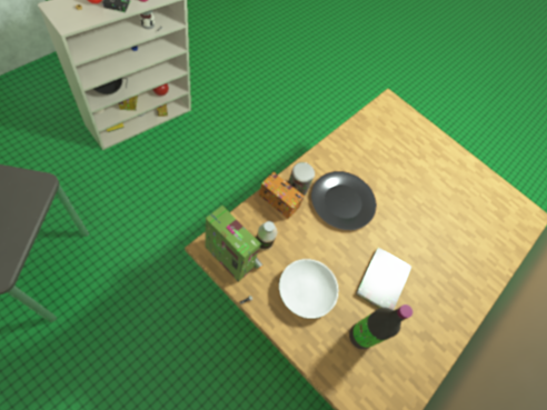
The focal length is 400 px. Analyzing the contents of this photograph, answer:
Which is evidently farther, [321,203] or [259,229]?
[321,203]

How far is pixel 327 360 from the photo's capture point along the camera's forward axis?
3.697 feet

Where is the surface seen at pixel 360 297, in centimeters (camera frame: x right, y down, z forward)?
(26.9, 28.3, 122.9)

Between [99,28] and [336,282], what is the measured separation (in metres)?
1.403

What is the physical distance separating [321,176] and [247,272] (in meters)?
0.442

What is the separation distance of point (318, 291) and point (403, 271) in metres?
0.284

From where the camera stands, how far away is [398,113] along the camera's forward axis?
1625 mm

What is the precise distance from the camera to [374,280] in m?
1.240

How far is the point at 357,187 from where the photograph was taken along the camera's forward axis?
1.412 metres

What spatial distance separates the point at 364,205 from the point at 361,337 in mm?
472

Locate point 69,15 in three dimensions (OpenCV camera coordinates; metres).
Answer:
(-0.748, -0.699, 1.502)

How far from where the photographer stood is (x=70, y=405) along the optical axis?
150.9 cm

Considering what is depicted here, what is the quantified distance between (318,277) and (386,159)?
1.821 feet

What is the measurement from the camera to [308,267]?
1.229 metres

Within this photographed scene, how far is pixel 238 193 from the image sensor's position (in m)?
2.044

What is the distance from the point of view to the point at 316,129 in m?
2.322

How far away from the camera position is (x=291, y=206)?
1.255 meters

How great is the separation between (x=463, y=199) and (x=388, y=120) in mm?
415

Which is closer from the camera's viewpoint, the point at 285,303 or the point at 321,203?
the point at 285,303

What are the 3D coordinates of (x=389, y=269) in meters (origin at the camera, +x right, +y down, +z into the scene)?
(0.368, 0.204, 1.266)
